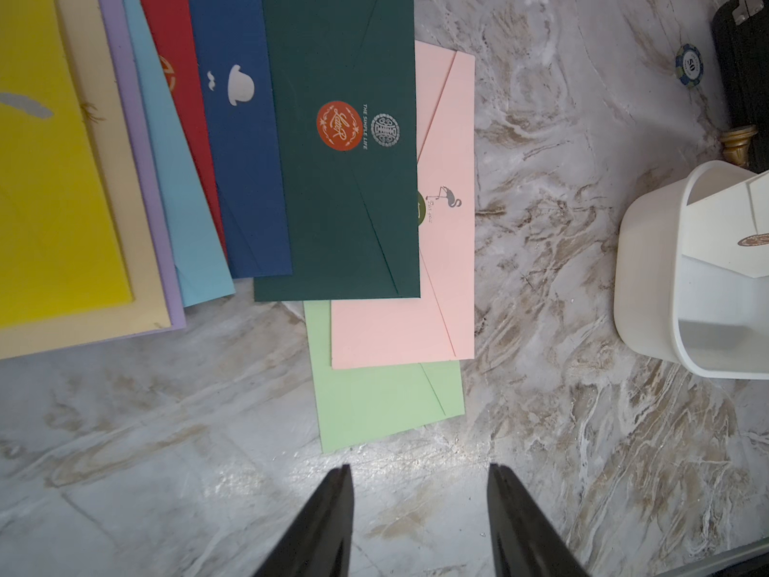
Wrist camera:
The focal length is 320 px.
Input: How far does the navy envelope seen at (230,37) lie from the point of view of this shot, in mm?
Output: Around 196mm
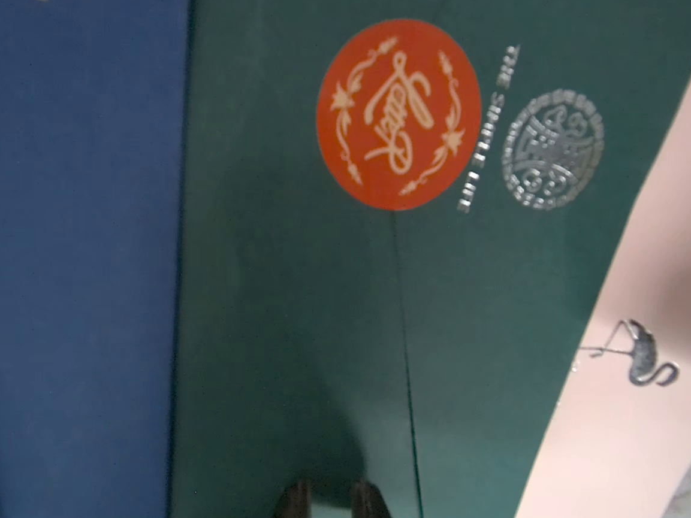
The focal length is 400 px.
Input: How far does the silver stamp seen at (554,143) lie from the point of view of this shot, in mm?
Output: Around 81mm
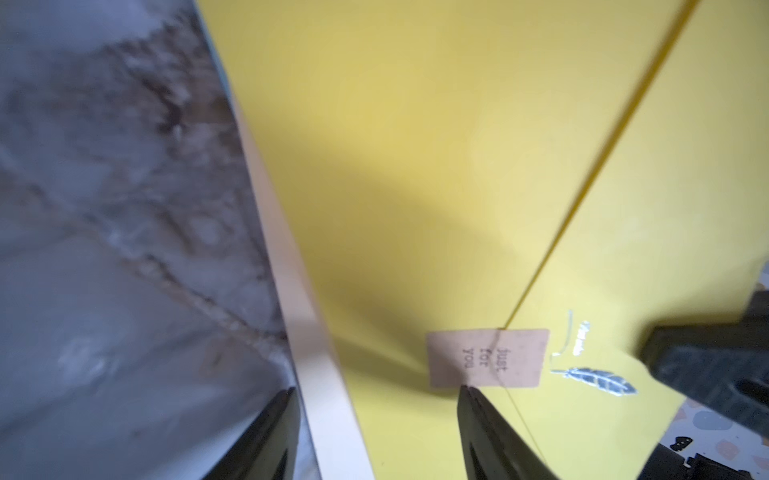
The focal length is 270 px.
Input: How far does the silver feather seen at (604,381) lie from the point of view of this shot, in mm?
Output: Around 105mm
